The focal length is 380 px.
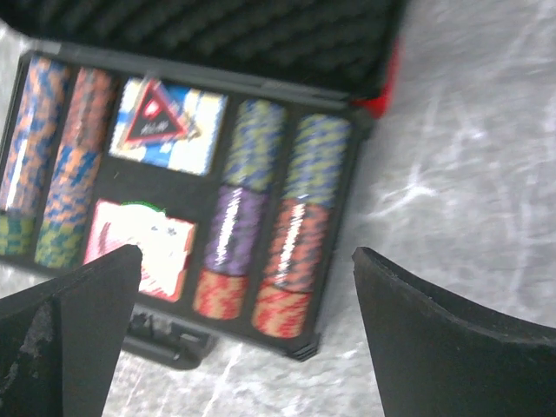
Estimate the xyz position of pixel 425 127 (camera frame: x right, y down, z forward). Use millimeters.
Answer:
(131, -73, 342)

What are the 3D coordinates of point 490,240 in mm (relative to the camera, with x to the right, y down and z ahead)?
(183, 27, 333)

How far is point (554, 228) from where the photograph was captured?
326mm

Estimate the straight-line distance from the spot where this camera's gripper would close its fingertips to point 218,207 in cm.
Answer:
15.7

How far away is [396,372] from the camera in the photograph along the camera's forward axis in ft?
0.343

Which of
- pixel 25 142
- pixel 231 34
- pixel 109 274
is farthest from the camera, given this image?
pixel 25 142

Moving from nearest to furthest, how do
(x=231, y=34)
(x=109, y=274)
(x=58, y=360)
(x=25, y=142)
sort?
(x=58, y=360) < (x=109, y=274) < (x=231, y=34) < (x=25, y=142)

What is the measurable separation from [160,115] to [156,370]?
249mm

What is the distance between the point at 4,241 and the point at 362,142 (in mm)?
324

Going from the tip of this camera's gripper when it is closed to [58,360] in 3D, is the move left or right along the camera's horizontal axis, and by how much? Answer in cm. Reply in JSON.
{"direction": "left", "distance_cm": 4.0}

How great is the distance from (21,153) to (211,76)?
0.184 meters

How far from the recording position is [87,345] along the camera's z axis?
102mm

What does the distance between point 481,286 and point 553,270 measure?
58mm

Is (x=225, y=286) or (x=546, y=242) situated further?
(x=546, y=242)

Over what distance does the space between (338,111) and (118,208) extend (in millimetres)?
200

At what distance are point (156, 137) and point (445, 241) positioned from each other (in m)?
0.265

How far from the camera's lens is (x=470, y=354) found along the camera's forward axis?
0.068 meters

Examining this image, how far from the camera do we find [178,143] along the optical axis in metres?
0.308

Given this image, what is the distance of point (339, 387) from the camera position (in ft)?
1.139

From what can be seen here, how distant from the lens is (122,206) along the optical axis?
1.036ft

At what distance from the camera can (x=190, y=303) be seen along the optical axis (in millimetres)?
311

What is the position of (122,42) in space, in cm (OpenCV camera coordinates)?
(-13.7, -14.5, 32.1)

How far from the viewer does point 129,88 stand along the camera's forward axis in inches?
12.52

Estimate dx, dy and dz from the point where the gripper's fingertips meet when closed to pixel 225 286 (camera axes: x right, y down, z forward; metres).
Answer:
(-0.028, 0.043, 0.144)

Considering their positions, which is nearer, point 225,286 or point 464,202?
point 225,286

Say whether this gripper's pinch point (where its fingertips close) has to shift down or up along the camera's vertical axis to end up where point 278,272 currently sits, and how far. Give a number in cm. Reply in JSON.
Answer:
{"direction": "down", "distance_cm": 3.1}

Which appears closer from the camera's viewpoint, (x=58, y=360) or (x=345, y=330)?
(x=58, y=360)
